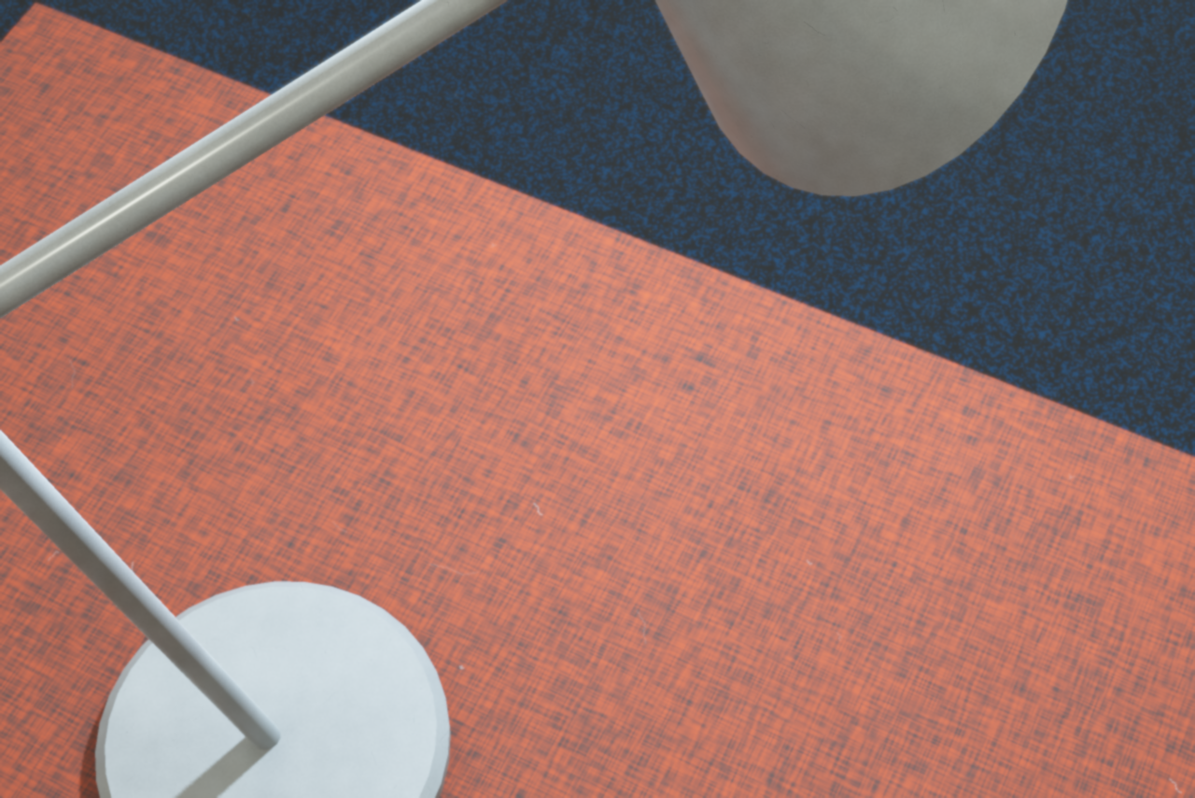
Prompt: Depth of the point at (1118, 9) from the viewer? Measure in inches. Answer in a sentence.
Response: The distance between the lens and the point at (1118, 9) is 81.5 inches.

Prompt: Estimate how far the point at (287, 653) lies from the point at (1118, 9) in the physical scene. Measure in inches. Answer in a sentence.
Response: The direct distance between the point at (1118, 9) and the point at (287, 653) works out to 58.9 inches.

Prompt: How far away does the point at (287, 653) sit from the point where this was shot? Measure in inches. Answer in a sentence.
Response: In this image, the depth of the point at (287, 653) is roughly 33.0 inches.

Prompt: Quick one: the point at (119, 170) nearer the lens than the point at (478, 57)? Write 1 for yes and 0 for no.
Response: 1

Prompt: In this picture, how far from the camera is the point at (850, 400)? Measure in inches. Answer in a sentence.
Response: The point at (850, 400) appears at a camera distance of 36.6 inches.

